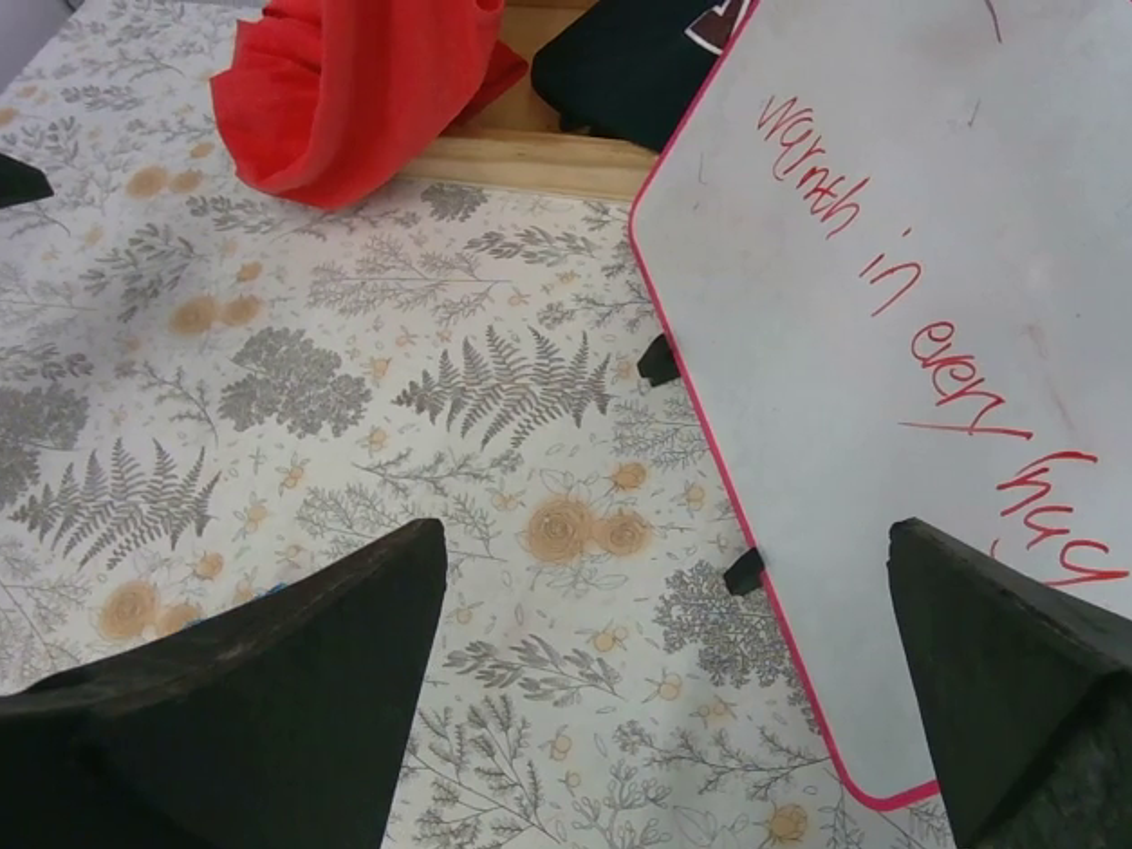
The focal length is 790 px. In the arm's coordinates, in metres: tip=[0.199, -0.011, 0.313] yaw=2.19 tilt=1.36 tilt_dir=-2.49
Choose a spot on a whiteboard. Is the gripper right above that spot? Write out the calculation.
Whiteboard: at (1127, 396)
Spot straight below the gripper: (749, 735)
Error right in the picture ≈ 0.148 m
Error up in the picture ≈ 0.090 m
Picture right, in the arm's axes = (cos(yaw), sin(yaw)) = (cos(2.19), sin(2.19)) = (-0.580, 0.814)
Picture up, in the arm's axes = (-sin(yaw), cos(yaw)) = (-0.814, -0.580)
Move = error right × picture right + error up × picture up = 0.148 × (-0.580, 0.814) + 0.090 × (-0.814, -0.580) = (-0.159, 0.068) m
Target = tip + move = (0.199, -0.011) + (-0.159, 0.068) = (0.040, 0.057) m
Distance to move = √((-0.159)² + 0.068²) = 0.173 m
Lined up (within 0.02 m)? 0.173 ≥ 0.02, so no
